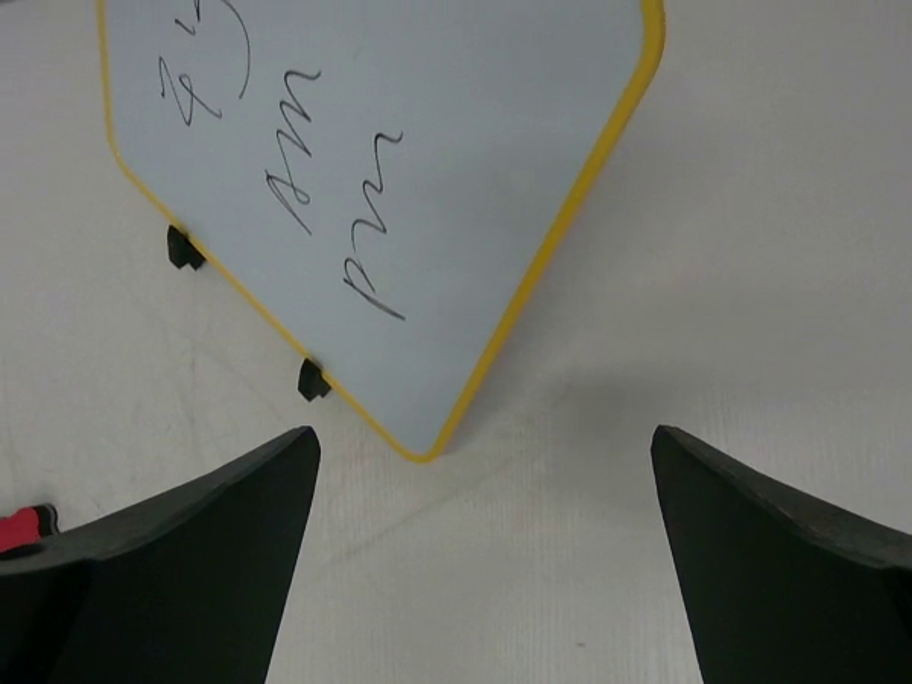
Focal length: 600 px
**Question:** lateral delta fingertips to the whiteboard near (397,183)
Use centimetres.
**Answer:** 4.2 cm left to line up with the whiteboard near (397,183).

**Question:** How far ahead of the fingertips is the whiteboard near (397,183), measured along the gripper's pointing direction in centimetres?
**Answer:** Still 16.8 cm.

